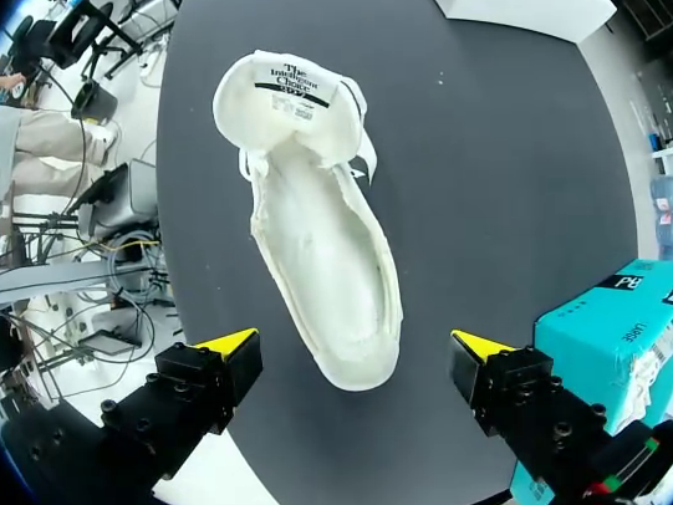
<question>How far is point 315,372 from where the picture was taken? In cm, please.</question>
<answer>I'd estimate 25.8cm.</answer>
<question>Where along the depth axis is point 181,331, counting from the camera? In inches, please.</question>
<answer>It's roughly 33.9in from the lens.</answer>
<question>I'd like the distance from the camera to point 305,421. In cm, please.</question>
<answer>26.4cm.</answer>
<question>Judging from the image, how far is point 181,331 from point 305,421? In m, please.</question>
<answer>It's about 0.831m.</answer>
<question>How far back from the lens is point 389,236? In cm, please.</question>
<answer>Roughly 24.6cm.</answer>
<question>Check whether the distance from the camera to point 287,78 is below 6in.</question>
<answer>Yes</answer>
